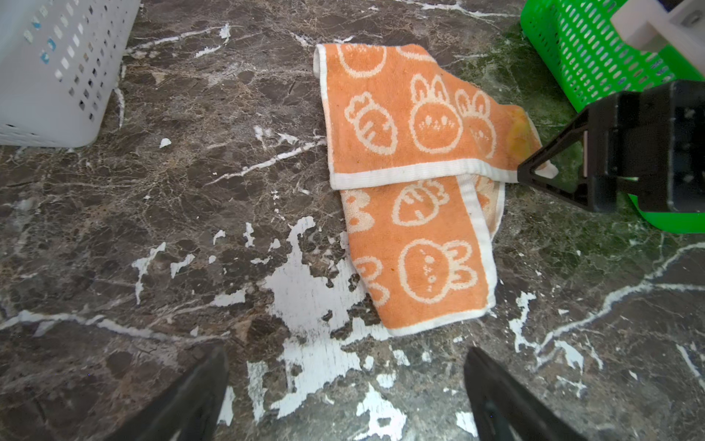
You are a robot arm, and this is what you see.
Operator: Drag the green basket at (x=596, y=66) horizontally toward the nearest side edge of the frame. Which of its sides is at the front, left or right?
A) left
B) right
Robot: B
Operator: As a diptych made by cutting this image in two, which panel omits the part of the green basket at (x=596, y=66), right or left?
A) left
B) right
Robot: A
